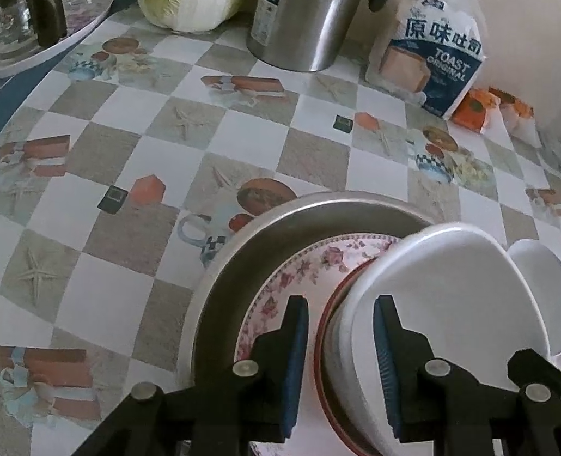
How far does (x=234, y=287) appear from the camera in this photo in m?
0.18

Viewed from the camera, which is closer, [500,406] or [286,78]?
[500,406]

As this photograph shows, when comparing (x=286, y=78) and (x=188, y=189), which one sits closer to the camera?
(x=188, y=189)

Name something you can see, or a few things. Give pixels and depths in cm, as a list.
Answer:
- smooth white bowl [450,298]: 15.5 cm

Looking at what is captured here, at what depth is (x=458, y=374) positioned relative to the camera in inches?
2.72

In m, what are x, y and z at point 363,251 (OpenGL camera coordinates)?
(0.055, -0.016, -0.216)

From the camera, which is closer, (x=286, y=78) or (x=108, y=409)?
(x=108, y=409)

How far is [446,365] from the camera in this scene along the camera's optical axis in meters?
0.07

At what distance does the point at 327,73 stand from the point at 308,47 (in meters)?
0.05

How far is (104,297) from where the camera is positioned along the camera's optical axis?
0.22m

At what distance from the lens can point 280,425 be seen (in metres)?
0.07

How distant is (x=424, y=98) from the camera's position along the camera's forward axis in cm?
38.8

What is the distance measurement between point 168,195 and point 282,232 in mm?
122

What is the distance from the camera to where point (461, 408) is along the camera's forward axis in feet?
0.19

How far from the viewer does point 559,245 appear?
1.100 feet

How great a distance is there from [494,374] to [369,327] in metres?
0.07

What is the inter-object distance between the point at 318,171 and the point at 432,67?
207mm

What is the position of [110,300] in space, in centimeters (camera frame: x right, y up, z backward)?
(-12.7, -5.3, -22.1)
